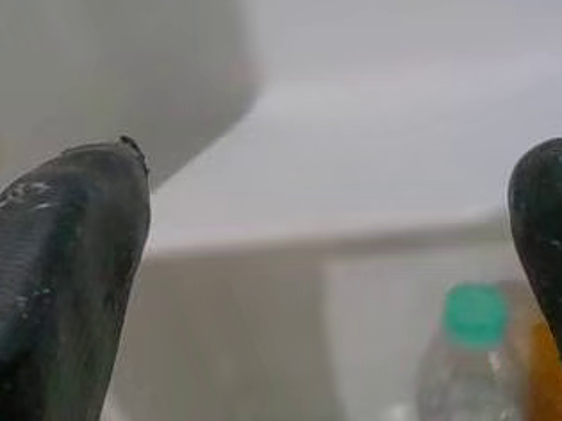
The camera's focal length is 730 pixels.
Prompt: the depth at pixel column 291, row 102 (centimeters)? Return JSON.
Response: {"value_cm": 31.7}

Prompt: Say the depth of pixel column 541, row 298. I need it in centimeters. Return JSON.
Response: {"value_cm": 9.5}

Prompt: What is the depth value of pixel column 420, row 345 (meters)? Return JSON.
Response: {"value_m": 0.433}

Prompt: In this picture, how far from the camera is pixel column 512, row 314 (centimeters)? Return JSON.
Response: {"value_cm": 39.5}

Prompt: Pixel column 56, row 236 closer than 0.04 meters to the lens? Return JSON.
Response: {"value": false}

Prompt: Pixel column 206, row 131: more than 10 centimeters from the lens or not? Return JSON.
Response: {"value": true}

